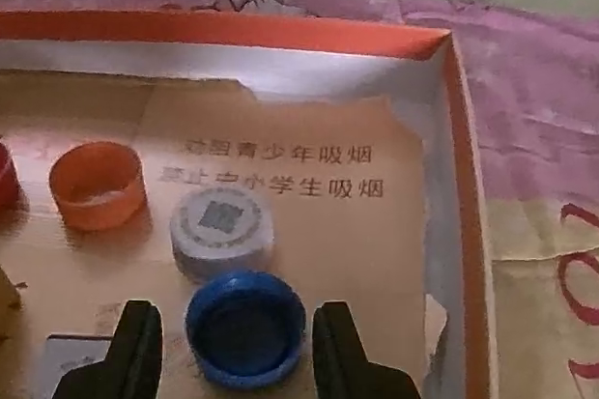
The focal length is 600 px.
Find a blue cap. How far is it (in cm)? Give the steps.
Position in the image: (243, 315)
Edges: (245, 270), (245, 388)
Apparent span = 388 − 270 = 118 px
Physical span ≈ 3.0 cm
Depth = focal length × physical span / apparent span = 600 × 3.0 / 118 = 15.3 cm
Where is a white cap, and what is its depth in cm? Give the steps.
Position in the image: (222, 228)
Edges: (171, 241), (271, 220)
Apparent span = √((271 − 171)² + (241 − 220)²) = 102 px
Physical span ≈ 2.8 cm
Depth = focal length × physical span / apparent span = 600 × 2.8 / 102 = 16.5 cm
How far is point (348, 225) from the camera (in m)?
0.177
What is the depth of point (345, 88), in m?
0.214
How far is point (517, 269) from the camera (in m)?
0.169
